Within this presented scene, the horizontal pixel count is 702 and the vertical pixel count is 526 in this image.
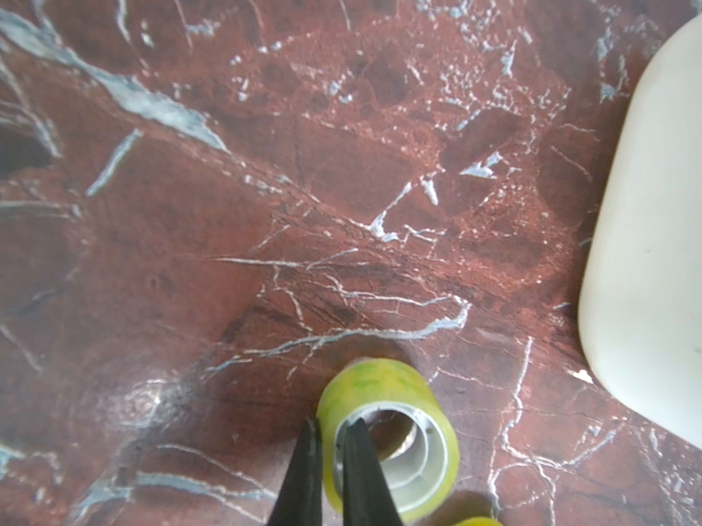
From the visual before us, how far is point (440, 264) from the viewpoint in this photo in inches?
4.27

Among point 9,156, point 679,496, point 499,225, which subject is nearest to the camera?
point 9,156

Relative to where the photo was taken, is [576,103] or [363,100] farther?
[576,103]

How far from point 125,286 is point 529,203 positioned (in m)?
0.139

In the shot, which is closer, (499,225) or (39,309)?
(39,309)

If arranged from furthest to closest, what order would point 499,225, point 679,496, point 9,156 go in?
1. point 679,496
2. point 499,225
3. point 9,156

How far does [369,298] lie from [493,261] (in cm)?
4.9

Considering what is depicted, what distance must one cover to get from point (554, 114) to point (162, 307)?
14.9 centimetres

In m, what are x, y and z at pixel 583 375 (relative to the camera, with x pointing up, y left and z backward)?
(-0.044, -0.097, -0.132)

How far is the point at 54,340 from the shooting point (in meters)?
0.078

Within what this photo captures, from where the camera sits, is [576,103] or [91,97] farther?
[576,103]

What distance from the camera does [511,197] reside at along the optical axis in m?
0.114

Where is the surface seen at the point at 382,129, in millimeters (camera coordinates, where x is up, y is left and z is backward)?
(41, -10, -98)

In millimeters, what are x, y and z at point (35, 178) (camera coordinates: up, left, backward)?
(21, 84, -73)

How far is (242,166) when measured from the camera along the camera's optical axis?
8.7cm

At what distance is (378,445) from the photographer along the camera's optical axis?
105 mm

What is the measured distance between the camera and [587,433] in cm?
13.6

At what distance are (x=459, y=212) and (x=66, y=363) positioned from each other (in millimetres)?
130

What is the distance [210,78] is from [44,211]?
56 millimetres

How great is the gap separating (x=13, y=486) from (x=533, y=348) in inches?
6.94

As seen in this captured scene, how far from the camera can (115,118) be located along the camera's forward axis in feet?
0.253

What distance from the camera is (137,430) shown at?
0.086m

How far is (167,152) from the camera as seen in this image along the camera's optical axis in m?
0.081
